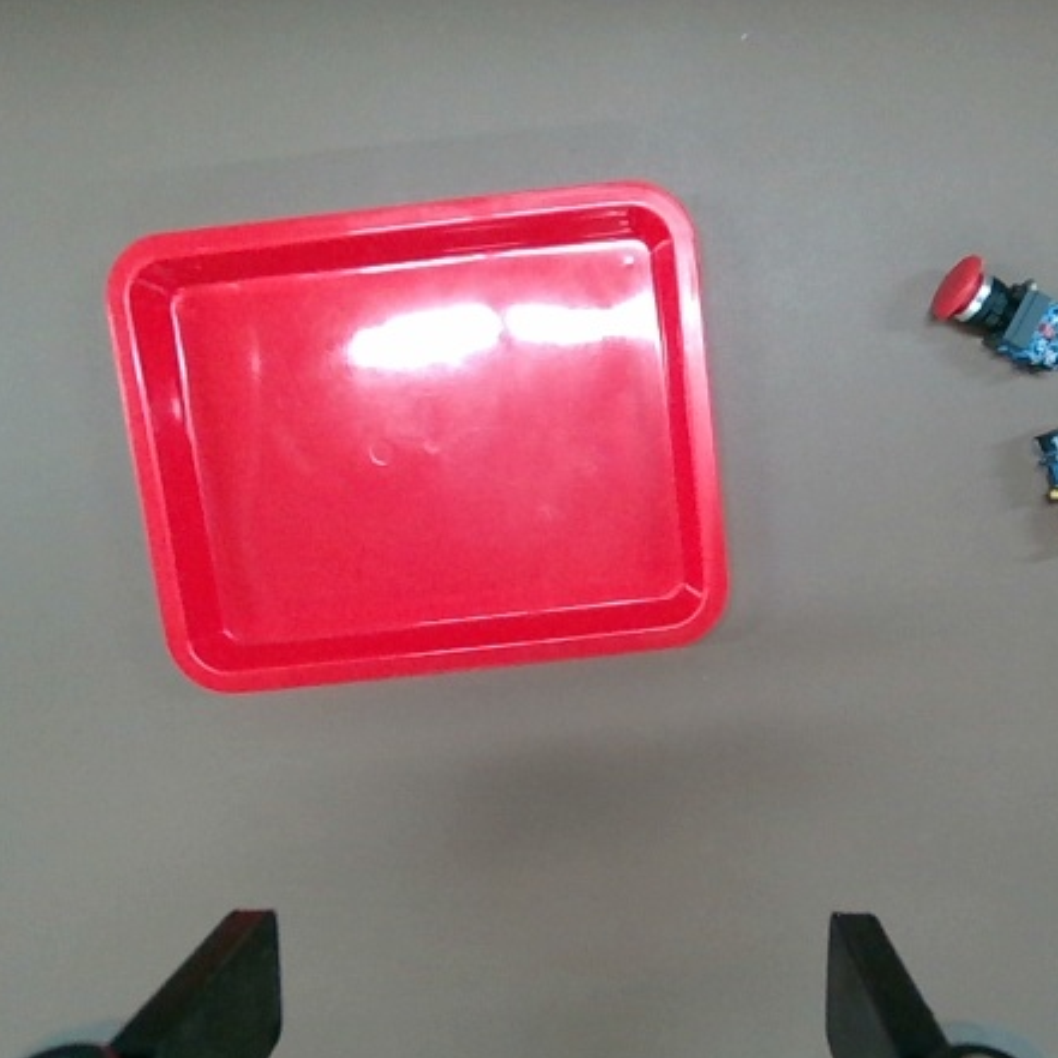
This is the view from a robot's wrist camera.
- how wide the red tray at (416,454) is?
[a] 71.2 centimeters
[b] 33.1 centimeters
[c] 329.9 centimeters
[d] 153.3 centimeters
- b
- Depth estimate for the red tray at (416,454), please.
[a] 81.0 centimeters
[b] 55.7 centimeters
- b
